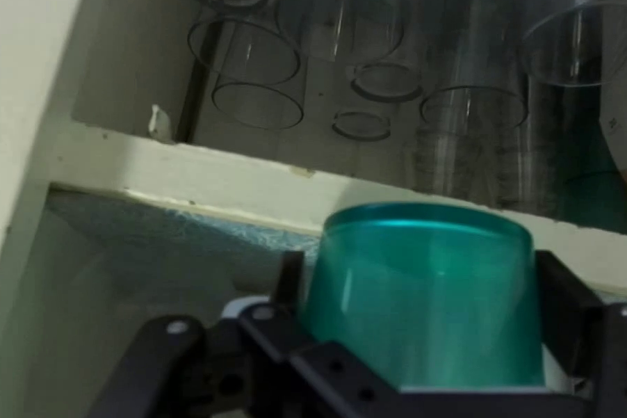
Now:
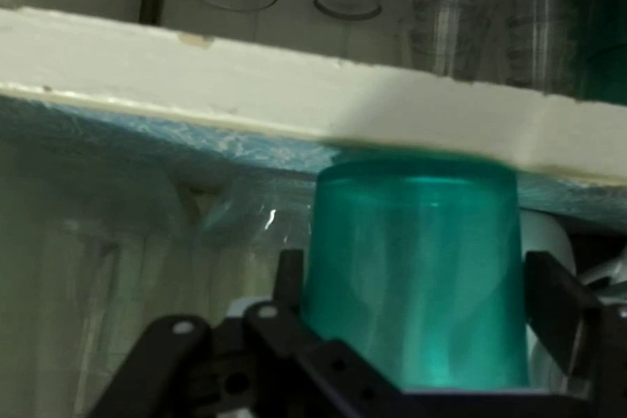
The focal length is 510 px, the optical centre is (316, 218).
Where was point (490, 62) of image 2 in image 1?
[482, 182]
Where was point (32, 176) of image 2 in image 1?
[111, 266]
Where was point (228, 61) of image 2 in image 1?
[324, 188]
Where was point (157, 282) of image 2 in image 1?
hidden
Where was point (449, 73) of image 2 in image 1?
[448, 190]
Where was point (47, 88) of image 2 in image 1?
[192, 202]
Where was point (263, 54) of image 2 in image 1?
[350, 184]
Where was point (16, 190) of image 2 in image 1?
[96, 278]
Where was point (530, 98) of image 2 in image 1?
[544, 223]
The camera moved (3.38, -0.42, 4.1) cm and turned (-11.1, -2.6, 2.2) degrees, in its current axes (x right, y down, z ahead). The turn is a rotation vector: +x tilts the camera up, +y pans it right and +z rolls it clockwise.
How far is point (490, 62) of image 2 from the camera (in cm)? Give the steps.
Same point in image 1: (482, 182)
Lens distortion: small
Corrected for the turn = (482, 182) rotated by (11.1, 2.6, -2.2) degrees = (511, 71)
Disparity in x = 511 − 490 = 21 px
Pixels from centre = 511 − 316 = 195 px
Depth = (focal length × move right − pixels from centre × move ahead) ÷ disparity = (510 × 3.38 − 195 × 4.1) ÷ 21 = (1723.8 − 799.5) ÷ 21 = 924.3 ÷ 21 = 44.0 cm
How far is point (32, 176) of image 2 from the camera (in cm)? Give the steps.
Same point in image 1: (111, 266)
Lens distortion: small
Corrected for the turn = (111, 266) rotated by (11.1, 2.6, -2.2) degrees = (138, 174)
Disparity in x = 138 − 32 = 106 px
Pixels from centre = 138 − 316 = -178 px
Depth = (focal length × move right − pixels from centre × move ahead) ÷ disparity = (510 × 3.38 − (-178) × 4.1) ÷ 106 = (1723.8 − (-729.8)) ÷ 106 = 2453.6 ÷ 106 = 23.1 cm
